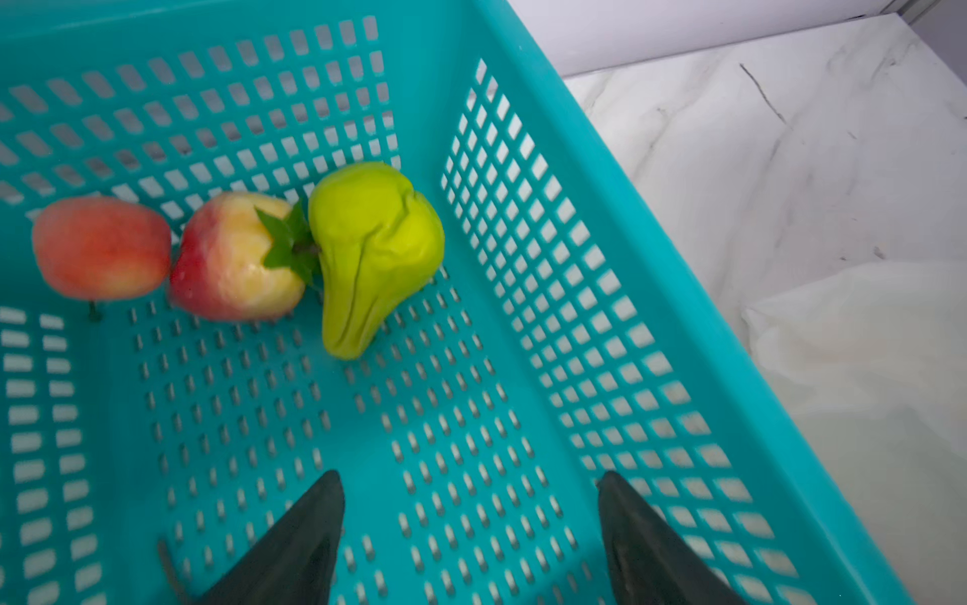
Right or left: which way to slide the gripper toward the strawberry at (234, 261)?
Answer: left
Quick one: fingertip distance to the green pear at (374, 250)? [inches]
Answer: 4.2 inches
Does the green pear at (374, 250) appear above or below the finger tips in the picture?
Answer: above
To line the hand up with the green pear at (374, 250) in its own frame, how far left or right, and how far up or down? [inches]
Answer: 1.7 inches left, 1.4 inches up
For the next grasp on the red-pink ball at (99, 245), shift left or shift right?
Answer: left
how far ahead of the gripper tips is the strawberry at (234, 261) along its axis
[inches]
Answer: 3.1 inches
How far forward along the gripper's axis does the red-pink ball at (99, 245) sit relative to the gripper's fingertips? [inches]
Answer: 2.8 inches
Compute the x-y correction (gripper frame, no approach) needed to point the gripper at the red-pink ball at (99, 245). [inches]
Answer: 5.8 inches left, 1.8 inches up
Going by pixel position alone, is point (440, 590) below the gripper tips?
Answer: yes
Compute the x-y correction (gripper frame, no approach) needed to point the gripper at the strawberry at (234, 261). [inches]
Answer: 4.1 inches left, 1.4 inches up
